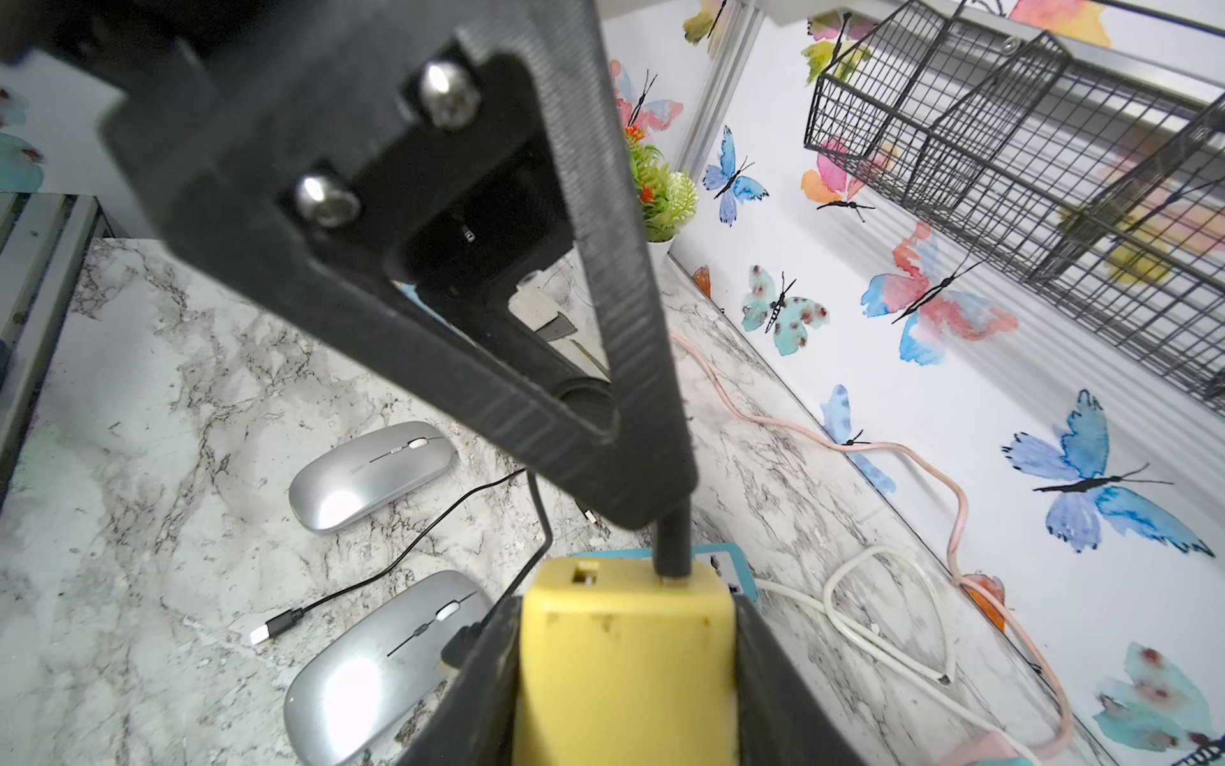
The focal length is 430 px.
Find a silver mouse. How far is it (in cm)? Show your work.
Position in the image: (393, 458)
Opposite edges: (352, 439), (386, 502)
Span in the image = sqrt((386 - 352)**2 + (502 - 439)**2) = 72 px
Real span ~ 5.5 cm
Distance from the camera = focal length * real span / span in the image = 430 * 5.5 / 72 = 32.8 cm
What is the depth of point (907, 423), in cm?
51.4
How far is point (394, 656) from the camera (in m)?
0.25
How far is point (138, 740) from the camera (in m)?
0.21
